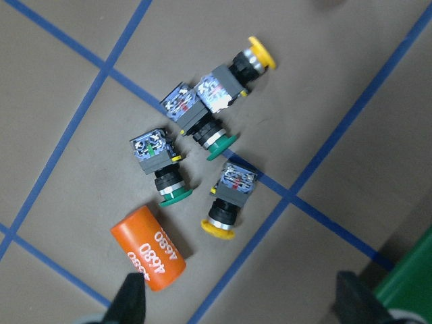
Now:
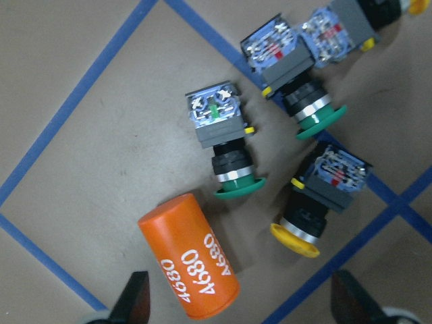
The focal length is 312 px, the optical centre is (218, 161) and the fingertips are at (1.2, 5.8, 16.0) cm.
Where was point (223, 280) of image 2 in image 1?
[170, 262]
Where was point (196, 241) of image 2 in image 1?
[148, 237]
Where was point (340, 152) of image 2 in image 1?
[234, 167]
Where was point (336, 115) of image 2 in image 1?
[228, 141]
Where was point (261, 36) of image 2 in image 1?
[172, 98]
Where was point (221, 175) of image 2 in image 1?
[161, 191]
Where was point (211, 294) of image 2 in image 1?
[163, 273]
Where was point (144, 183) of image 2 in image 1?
[114, 202]
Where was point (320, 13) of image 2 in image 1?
[207, 79]
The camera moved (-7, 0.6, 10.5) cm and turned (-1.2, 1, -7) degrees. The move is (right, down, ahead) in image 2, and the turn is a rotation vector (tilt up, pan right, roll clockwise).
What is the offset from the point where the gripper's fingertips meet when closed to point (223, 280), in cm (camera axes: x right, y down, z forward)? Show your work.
Match in image 1: (170, 262)
Lens distortion: small
With the camera's turn undone = (170, 262) rotated by (1.2, -1, 7) degrees = (153, 248)
Shift in x = 153 - 223 = -70 px
Pixels from centre = 153 - 218 = -65 px
Depth = (focal length * move right - pixels from centre * move ahead) / shift = (312 * (-7) - (-65) * 10.5) / (-70) = (-2184 - (-682.5)) / (-70) = -1501.5 / (-70) = 21.4 cm
Right of the camera = (x - centre x) * depth / focal length = (223 - 218) * 21.4 / 312 = 0.3 cm
Down from the camera = (y - centre y) * depth / focal length = (280 - 161) * 21.4 / 312 = 8.2 cm
Offset = (right, down, depth) - fingertips = (0.3, 8.2, 21.4) - (1.2, 5.8, 16.0) = (-0.9, 2.4, 5.4) cm
Is that point where the fingertips would close? no
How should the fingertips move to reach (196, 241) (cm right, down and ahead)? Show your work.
Match in image 1: (148, 237)
Lens distortion: small
With the camera's turn undone = (148, 237) rotated by (1.2, -1, 7) degrees = (134, 221)
Shift in x = 134 - 196 = -62 px
Pixels from centre = 134 - 218 = -84 px
Depth = (focal length * move right - pixels from centre * move ahead) / shift = (312 * (-7) - (-84) * 10.5) / (-62) = (-2184 - (-882)) / (-62) = -1302 / (-62) = 21.0 cm
Right of the camera = (x - centre x) * depth / focal length = (196 - 218) * 21.0 / 312 = -1.5 cm
Down from the camera = (y - centre y) * depth / focal length = (241 - 161) * 21.0 / 312 = 5.4 cm
Offset = (right, down, depth) - fingertips = (-1.5, 5.4, 21.0) - (1.2, 5.8, 16.0) = (-2.7, -0.4, 5.0) cm
Is that point where the fingertips would close? no
